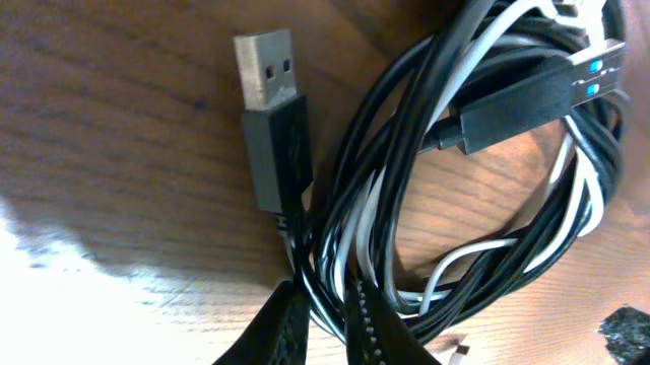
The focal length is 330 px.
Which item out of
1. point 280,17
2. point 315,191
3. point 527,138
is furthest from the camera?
point 527,138

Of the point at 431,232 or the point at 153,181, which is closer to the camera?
the point at 153,181

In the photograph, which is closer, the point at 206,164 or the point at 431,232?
the point at 206,164

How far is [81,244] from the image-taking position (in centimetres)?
6.6

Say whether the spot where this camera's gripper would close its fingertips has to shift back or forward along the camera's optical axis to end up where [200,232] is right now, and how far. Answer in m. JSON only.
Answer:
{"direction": "back", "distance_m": 0.018}

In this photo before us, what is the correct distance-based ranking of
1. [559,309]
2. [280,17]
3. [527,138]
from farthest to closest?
[559,309] → [527,138] → [280,17]

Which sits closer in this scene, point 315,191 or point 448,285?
point 315,191

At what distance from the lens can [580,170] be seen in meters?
0.121

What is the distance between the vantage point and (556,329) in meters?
0.273

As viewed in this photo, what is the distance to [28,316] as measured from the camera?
6.8 centimetres

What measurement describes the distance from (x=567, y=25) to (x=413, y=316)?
10.5cm

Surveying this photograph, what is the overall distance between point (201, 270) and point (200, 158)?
0.031m

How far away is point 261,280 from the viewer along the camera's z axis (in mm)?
93

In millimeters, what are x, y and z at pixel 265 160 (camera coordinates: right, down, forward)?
(-13, -5, 67)

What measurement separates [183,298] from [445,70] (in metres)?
0.084

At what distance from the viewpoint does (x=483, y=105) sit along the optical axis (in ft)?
0.260

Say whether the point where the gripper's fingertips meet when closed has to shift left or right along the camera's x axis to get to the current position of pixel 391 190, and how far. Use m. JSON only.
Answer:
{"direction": "right", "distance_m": 0.017}

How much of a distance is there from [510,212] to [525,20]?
84 millimetres

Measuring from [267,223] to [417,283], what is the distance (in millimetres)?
76

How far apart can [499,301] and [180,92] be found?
0.192 m

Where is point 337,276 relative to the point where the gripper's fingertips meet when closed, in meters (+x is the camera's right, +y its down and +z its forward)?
(0.004, -0.007, -0.002)

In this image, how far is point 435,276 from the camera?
12.8cm

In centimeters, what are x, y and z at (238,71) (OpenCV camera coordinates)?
(-1.7, -2.2, 6.4)

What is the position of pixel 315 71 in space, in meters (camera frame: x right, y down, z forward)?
(-0.003, -0.024, 0.071)

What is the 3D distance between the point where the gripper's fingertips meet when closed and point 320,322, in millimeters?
13

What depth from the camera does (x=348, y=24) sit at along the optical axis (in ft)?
0.228

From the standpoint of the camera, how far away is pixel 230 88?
6.5 cm
